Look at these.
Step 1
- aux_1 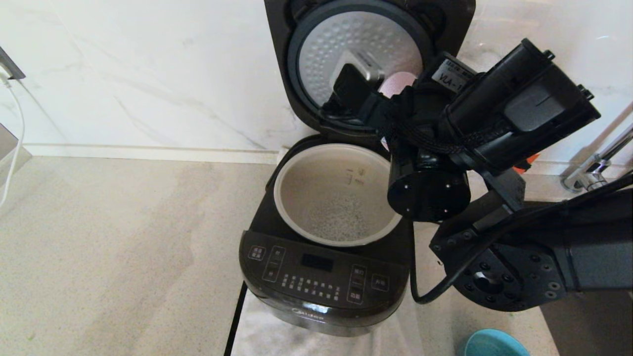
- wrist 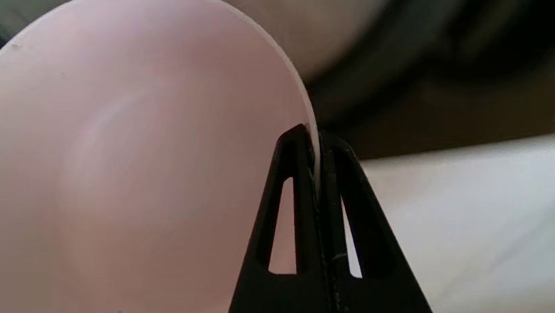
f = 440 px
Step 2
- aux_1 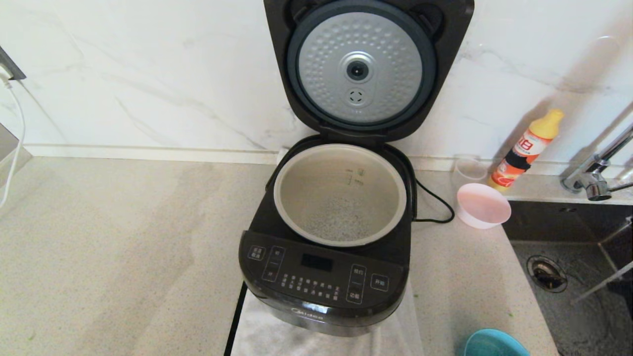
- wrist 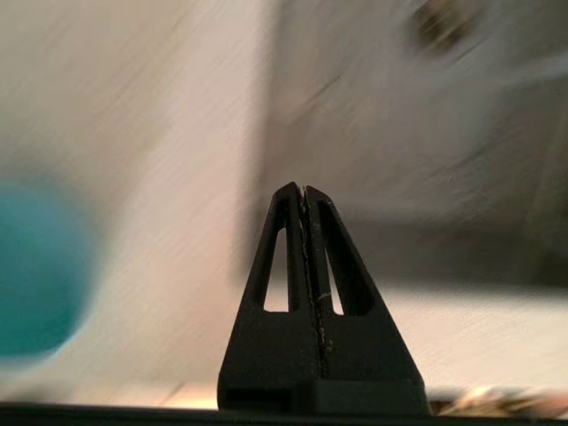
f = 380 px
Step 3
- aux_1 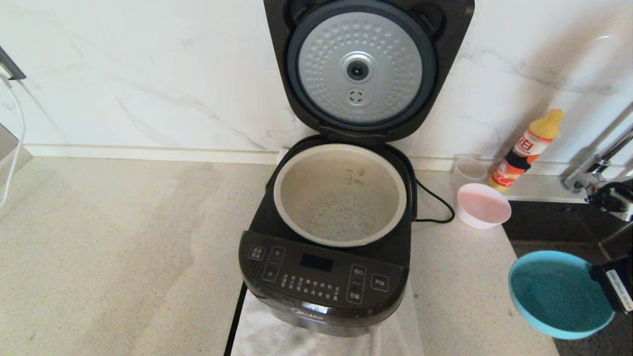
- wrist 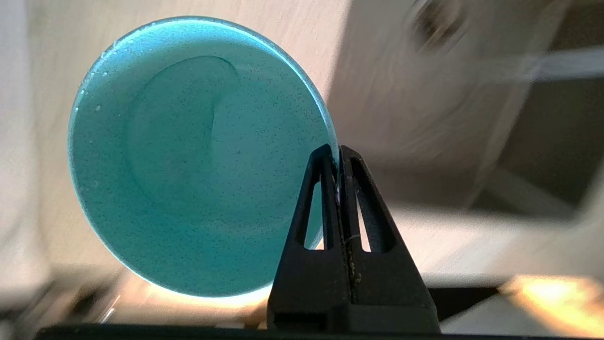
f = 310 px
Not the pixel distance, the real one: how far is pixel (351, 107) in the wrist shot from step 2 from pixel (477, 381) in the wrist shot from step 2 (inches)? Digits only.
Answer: 11.3
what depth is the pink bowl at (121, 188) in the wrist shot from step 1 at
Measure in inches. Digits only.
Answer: 7.5
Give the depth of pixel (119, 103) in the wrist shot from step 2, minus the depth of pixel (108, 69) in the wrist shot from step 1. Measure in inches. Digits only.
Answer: 3.4
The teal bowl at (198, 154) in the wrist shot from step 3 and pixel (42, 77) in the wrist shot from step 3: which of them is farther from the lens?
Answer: pixel (42, 77) in the wrist shot from step 3
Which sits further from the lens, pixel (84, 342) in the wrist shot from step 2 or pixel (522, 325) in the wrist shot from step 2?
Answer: pixel (522, 325) in the wrist shot from step 2
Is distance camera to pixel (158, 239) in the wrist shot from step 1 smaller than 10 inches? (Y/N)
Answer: Y.
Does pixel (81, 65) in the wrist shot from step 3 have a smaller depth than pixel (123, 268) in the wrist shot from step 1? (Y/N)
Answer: N.
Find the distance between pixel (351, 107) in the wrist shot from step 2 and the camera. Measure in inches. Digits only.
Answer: 13.0
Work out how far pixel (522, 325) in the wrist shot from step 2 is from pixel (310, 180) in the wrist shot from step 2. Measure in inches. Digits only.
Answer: 9.7
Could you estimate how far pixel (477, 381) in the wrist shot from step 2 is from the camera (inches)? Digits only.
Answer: 14.7
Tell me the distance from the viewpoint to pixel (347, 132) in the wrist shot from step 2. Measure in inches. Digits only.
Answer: 13.1
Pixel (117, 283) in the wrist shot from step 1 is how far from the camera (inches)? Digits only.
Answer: 7.5
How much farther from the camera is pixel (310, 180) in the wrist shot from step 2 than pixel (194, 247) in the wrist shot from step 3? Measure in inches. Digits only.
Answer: 6.5
